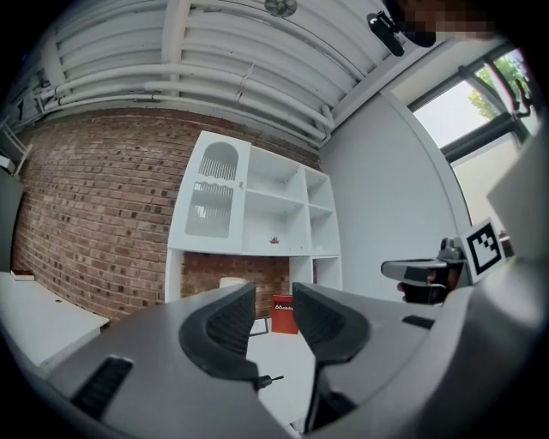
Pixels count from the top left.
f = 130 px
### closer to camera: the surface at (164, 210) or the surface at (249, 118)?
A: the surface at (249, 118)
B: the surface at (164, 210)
B

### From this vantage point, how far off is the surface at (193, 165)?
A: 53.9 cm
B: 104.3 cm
A

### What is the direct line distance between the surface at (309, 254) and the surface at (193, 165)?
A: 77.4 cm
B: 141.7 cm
A

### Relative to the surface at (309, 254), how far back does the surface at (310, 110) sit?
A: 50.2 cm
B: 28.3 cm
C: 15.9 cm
B

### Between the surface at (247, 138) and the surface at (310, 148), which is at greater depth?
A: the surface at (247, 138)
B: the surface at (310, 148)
B

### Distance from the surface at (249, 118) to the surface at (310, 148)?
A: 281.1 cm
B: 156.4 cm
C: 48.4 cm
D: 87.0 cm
D

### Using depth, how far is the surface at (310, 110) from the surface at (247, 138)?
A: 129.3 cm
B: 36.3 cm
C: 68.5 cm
C

